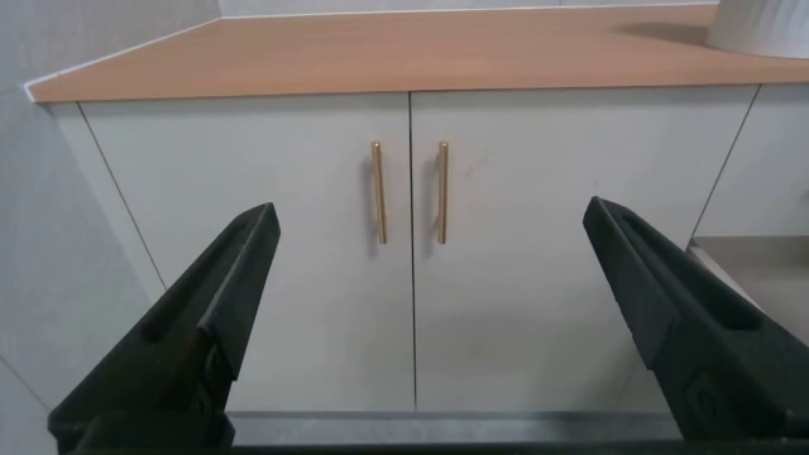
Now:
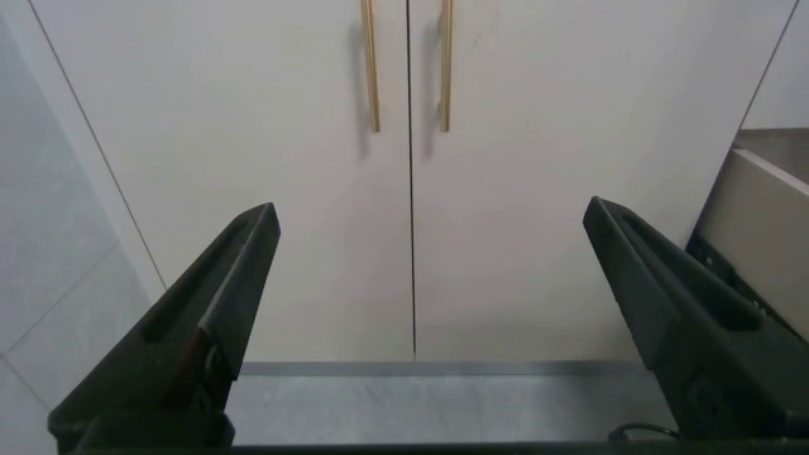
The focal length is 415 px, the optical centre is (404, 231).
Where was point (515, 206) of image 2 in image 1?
[503, 292]
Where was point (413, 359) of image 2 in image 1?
[414, 409]
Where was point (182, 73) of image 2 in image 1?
[217, 194]
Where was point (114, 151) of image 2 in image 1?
[155, 250]
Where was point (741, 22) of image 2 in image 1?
[689, 160]
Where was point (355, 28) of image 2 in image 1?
[366, 163]
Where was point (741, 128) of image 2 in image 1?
[695, 234]
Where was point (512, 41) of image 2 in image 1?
[499, 173]
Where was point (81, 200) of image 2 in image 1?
[126, 290]
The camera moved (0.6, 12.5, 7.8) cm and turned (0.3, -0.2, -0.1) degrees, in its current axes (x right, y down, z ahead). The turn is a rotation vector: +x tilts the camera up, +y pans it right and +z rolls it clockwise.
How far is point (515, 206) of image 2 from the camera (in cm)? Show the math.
Same point in image 1: (503, 292)
Lens distortion: small
Corrected for the turn = (503, 292) rotated by (-0.3, 0.2, 0.1) degrees = (505, 294)
Shift in y = 294 - 206 = 88 px
Pixels from centre = 294 - 231 = 63 px
Depth = (focal length * move down - pixels from centre * move ahead) / shift = (415 * 12.5 - 63 * 7.8) / 88 = (5187.5 - 491.4) / 88 = 4696.1 / 88 = 53.4 cm
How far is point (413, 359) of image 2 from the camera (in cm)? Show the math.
Same point in image 1: (414, 409)
Lens distortion: small
Corrected for the turn = (414, 409) rotated by (-0.3, 0.2, 0.1) degrees = (415, 412)
Shift in y = 412 - 359 = 53 px
Pixels from centre = 412 - 231 = 181 px
Depth = (focal length * move down - pixels from centre * move ahead) / shift = (415 * 12.5 - 181 * 7.8) / 53 = (5187.5 - 1411.8) / 53 = 3775.7 / 53 = 71.2 cm
